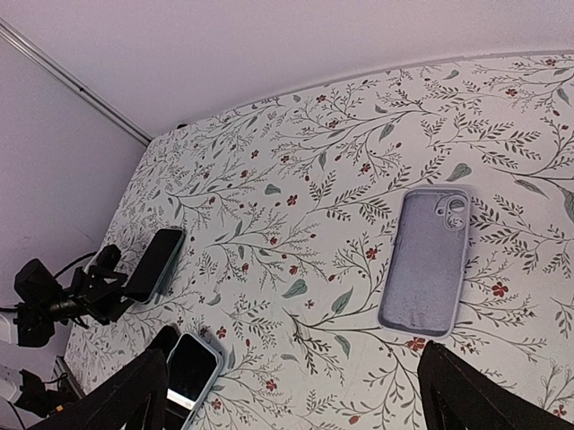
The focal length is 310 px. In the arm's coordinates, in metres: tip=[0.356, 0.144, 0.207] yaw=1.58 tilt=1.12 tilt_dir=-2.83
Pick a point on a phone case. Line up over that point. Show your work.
Phone case: at (423, 286)
Where the gripper would land: (409, 375)
Error right in the image ≈ 0.028 m
Error up in the image ≈ 0.080 m
Image right, in the arm's axes = (cos(yaw), sin(yaw)) = (cos(1.58), sin(1.58)) = (-0.009, 1.000)
Image up, in the arm's axes = (-sin(yaw), cos(yaw)) = (-1.000, -0.009)
Move = error right · image right + error up · image up = 0.028 · (-0.009, 1.000) + 0.080 · (-1.000, -0.009) = (-0.080, 0.027) m
New position = tip + move = (0.356, 0.144) + (-0.080, 0.027) = (0.276, 0.171) m
Distance to move = √((-0.080)² + 0.027²) = 0.084 m
Lined up before the move (within 0.02 m)? 0.084 ≥ 0.02, so no
